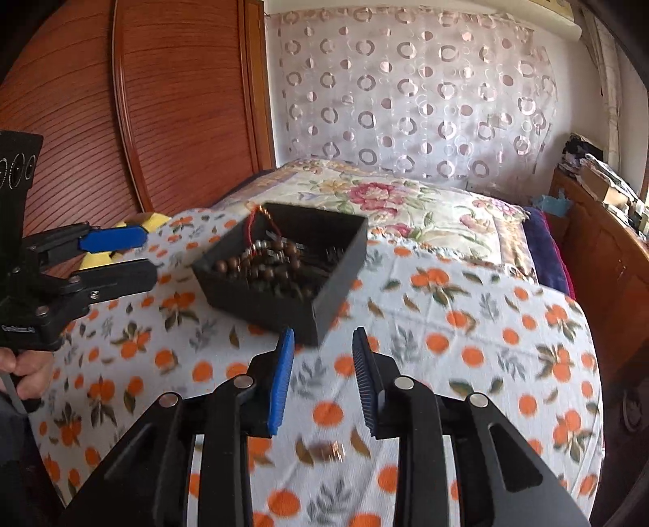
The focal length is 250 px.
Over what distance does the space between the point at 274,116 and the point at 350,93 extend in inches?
29.40

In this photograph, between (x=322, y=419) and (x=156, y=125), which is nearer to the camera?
(x=322, y=419)

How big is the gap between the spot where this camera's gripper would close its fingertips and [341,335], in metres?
0.081

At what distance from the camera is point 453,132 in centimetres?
147.2

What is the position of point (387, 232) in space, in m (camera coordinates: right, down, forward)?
(0.210, -0.134, 0.793)

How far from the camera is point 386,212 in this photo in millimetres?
938

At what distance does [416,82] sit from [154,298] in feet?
6.595

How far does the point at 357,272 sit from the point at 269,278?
3.54 inches

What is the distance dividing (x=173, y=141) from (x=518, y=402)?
1.166m

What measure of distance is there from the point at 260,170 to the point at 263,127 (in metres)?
0.905

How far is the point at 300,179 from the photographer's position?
3.834ft

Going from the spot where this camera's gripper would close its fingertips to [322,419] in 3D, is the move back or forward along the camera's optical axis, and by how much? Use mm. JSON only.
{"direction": "forward", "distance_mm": 23}

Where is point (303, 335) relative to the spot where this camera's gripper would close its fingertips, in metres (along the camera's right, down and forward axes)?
(-0.016, 0.012, 0.060)

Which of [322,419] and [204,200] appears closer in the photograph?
[322,419]

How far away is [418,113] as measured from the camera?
1.497 metres

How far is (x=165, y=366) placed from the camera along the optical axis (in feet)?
0.603

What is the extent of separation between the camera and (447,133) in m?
1.502

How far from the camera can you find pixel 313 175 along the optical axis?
122.2 centimetres

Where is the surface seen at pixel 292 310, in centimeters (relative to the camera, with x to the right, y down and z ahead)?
(-2.1, 2.6, 17.2)

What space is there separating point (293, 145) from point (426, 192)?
1488mm

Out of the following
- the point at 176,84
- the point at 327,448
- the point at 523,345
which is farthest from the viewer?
the point at 176,84

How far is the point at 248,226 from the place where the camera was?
25.9 cm

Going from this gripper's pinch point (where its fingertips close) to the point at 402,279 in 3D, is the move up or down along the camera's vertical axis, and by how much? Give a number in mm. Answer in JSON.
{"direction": "up", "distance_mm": 30}

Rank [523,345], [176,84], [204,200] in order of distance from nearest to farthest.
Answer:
[523,345]
[176,84]
[204,200]

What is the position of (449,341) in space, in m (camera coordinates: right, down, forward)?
(0.110, 0.059, 0.191)

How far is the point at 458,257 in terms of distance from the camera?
702 millimetres

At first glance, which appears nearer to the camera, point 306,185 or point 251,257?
point 251,257
